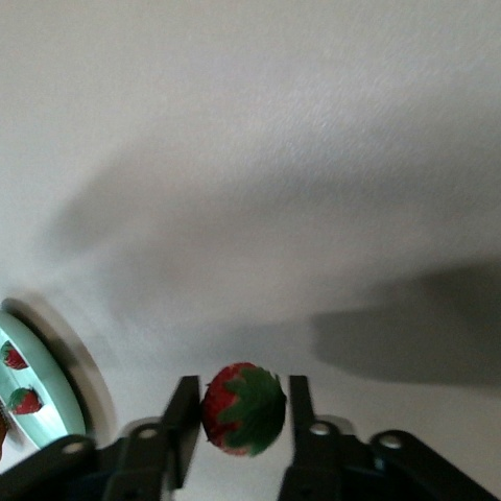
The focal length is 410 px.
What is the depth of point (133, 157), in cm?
21.2
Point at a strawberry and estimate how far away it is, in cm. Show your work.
Location: (241, 410)
Opposite edges: (241, 455), (246, 362)
Size in pixels = √((246 − 241)² + (455 − 362)²) = 93 px
Physical size ≈ 3.2 cm
Depth = focal length × physical size ÷ size in pixels = 410 × 3.2 ÷ 93 = 14.1 cm
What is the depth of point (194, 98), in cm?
17.2
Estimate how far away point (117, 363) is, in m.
0.32
